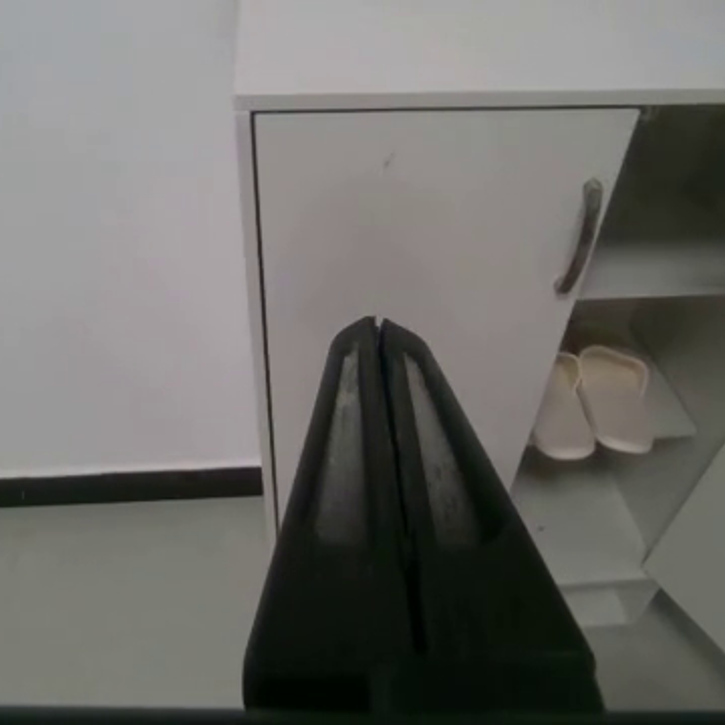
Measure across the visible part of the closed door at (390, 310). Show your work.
Physical size ≈ 22.8 cm
Edges: (265, 313), (571, 308)
Size in pixels = √((571 − 265)² + (313 − 308)²) = 306 px
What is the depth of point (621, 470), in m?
0.90
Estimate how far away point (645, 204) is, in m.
0.68
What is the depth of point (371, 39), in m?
0.41
